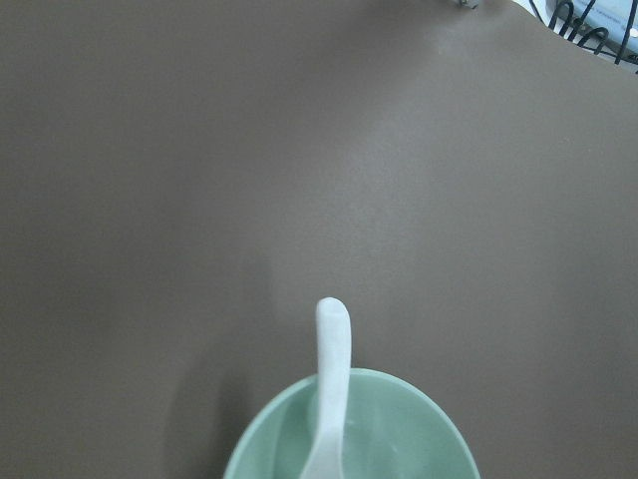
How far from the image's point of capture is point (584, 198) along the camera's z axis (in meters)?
0.420

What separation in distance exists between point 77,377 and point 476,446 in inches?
9.62

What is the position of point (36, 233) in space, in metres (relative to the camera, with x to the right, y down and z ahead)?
(-0.158, -0.005, 0.258)

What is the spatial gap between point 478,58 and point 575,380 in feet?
0.965

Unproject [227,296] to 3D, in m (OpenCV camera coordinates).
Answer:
(-0.056, 0.033, 0.281)

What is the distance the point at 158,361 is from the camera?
25.6 centimetres

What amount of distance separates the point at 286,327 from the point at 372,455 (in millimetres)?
89

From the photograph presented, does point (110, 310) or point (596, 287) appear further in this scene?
point (596, 287)

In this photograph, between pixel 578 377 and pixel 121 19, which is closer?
pixel 121 19

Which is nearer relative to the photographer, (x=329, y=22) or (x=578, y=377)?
(x=578, y=377)

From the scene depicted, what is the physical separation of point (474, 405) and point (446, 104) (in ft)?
0.807

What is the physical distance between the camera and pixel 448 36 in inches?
17.06

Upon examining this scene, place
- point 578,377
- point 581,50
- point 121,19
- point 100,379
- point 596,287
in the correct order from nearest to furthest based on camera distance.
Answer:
point 100,379, point 121,19, point 578,377, point 596,287, point 581,50

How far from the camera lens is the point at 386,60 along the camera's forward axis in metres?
0.395

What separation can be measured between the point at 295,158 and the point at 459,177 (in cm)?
13.9

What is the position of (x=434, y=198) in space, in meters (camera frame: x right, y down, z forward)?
(0.089, -0.034, 0.361)

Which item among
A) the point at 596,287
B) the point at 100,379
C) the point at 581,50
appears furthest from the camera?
the point at 581,50

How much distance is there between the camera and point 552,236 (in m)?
0.390

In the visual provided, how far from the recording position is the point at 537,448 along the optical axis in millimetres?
317

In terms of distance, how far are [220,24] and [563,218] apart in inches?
12.78

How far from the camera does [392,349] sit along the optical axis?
306 mm

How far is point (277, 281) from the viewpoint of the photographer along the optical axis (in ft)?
0.969

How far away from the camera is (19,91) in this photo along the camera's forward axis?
28.2cm
